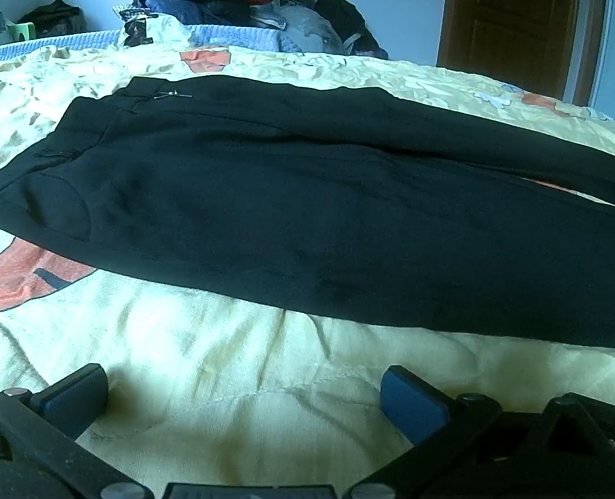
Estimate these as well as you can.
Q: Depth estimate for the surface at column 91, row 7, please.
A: Roughly 226.8 cm
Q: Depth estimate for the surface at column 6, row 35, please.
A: Roughly 167.9 cm
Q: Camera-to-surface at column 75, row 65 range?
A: Roughly 58.8 cm
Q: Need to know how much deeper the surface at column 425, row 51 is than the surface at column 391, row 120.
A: Roughly 197.7 cm
